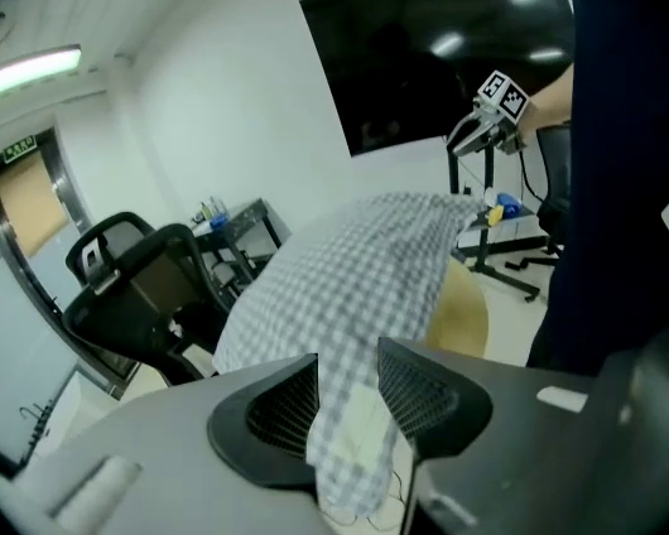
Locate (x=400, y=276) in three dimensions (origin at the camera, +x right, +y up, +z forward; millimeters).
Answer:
(94, -14, 263)

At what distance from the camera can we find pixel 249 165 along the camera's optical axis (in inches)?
50.91

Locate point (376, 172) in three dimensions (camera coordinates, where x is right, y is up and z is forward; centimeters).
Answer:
(27.3, 62.1, 113.2)

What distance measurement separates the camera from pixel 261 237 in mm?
1680

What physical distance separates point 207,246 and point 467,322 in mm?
1523

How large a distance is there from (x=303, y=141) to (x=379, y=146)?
0.674m

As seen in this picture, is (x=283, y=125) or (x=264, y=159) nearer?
(x=283, y=125)

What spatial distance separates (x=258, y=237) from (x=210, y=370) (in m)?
1.269

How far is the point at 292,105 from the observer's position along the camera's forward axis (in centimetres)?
95.7

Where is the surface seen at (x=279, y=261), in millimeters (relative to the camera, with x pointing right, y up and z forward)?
(-102, 10, 350)

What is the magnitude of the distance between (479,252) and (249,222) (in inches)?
64.23

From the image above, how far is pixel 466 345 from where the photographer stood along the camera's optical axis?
308 millimetres

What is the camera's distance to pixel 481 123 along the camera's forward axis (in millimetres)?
256

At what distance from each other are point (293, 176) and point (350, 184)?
0.421 metres

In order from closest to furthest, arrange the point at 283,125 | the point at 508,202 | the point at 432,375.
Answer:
the point at 432,375
the point at 508,202
the point at 283,125

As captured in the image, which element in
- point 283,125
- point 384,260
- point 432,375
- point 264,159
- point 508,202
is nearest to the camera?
point 432,375

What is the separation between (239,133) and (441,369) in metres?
1.659

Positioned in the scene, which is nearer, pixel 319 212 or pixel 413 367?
pixel 413 367

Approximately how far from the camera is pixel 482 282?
112.1 cm

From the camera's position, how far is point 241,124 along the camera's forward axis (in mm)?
1090

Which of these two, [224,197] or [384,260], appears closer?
[384,260]

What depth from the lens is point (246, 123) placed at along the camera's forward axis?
1.078 meters

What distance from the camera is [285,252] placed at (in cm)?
36.6
